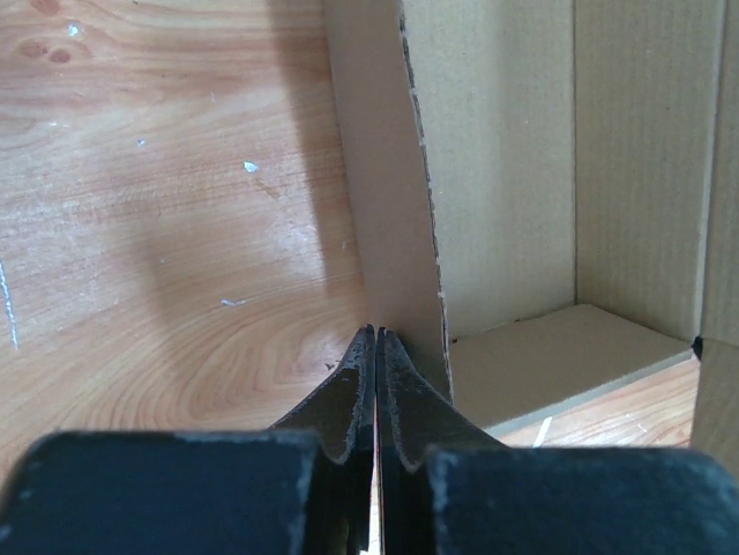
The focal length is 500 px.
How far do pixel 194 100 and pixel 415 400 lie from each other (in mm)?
98

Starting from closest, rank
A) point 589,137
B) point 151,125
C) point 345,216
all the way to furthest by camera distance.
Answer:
1. point 151,125
2. point 345,216
3. point 589,137

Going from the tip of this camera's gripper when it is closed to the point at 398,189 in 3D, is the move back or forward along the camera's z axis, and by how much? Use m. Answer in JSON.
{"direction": "back", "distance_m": 0.027}

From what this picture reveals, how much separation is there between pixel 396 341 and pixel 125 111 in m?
0.091

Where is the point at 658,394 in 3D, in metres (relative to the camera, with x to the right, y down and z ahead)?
(0.141, 0.057, 0.237)

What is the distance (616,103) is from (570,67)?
0.86 inches

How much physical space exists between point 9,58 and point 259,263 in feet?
0.249

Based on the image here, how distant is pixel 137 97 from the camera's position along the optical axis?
0.128 metres

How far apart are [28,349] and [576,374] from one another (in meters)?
0.156

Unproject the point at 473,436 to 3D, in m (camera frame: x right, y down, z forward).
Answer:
(0.016, 0.025, 0.077)

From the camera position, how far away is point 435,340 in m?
0.122

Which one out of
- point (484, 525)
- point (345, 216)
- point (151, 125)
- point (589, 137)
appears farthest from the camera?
point (589, 137)

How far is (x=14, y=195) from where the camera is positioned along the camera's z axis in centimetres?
12.3

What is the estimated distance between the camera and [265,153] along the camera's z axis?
0.469ft

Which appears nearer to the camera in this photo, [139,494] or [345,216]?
[139,494]

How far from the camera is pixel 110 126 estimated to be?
0.418 feet

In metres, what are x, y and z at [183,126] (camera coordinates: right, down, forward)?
(-0.049, -0.040, 0.134)

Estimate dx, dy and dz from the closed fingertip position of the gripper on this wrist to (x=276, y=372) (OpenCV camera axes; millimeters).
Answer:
(-32, 12, 11)

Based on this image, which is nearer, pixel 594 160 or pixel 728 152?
pixel 728 152

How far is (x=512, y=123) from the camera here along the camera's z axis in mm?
171

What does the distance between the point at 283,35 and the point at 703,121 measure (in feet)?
0.404

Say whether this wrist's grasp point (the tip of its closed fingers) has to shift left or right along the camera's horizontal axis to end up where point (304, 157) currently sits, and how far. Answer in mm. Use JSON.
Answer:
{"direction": "left", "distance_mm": 22}

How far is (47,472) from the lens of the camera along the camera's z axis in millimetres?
33

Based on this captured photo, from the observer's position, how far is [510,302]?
18.7 centimetres

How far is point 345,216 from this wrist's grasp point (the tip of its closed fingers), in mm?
40

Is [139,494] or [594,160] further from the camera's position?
[594,160]

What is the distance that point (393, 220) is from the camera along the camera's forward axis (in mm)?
130
